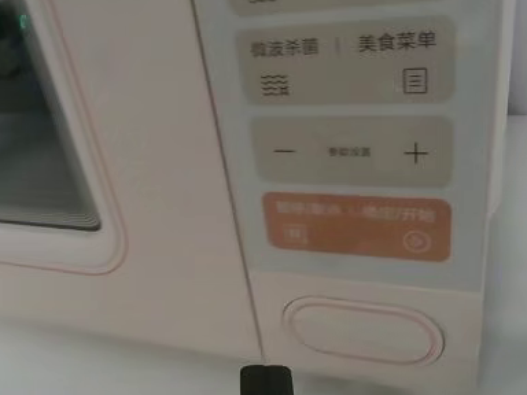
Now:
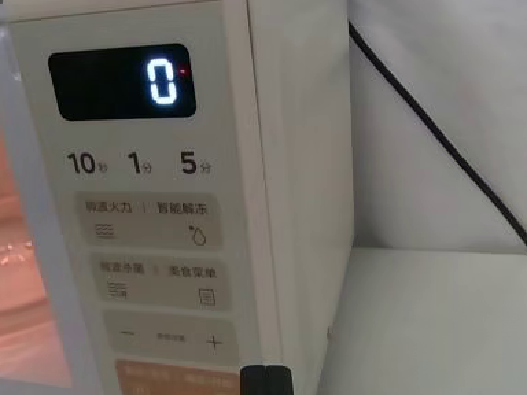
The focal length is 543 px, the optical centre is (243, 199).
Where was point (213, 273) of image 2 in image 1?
[431, 39]
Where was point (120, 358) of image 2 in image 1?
[270, 190]
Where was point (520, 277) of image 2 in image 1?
out of view
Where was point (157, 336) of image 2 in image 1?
[328, 152]
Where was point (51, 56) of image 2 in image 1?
out of view
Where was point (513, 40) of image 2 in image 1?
out of view
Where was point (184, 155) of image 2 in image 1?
out of view
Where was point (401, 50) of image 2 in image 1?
out of view
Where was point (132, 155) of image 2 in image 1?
out of view
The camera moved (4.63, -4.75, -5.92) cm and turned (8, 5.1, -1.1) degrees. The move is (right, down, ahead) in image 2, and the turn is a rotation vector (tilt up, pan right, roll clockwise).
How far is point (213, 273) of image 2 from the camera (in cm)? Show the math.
Same point in image 1: (431, 39)
Lens distortion: small
Without the rotation = (431, 39) rotated by (-8, -5.1, 1.1) degrees = (376, 125)
Parallax in x = 376 − 213 = 163 px
Pixels from centre = 376 − 243 = 133 px
Depth = (focal length × move right − pixels from centre × move ahead) ÷ parallax = (543 × 4.63 − 133 × (-5.92)) ÷ 163 = (2514.09 − (-787.36)) ÷ 163 = 3301.45 ÷ 163 = 20.3 cm
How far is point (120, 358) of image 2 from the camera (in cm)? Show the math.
Same point in image 1: (270, 190)
Lens distortion: small
Without the rotation = (270, 190) rotated by (-8, -5.1, 1.1) degrees = (221, 266)
Parallax in x = 221 − 120 = 101 px
Pixels from centre = 221 − 243 = -22 px
Depth = (focal length × move right − pixels from centre × move ahead) ÷ parallax = (543 × 4.63 − (-22) × (-5.92)) ÷ 101 = (2514.09 − 130.24) ÷ 101 = 2383.85 ÷ 101 = 23.6 cm
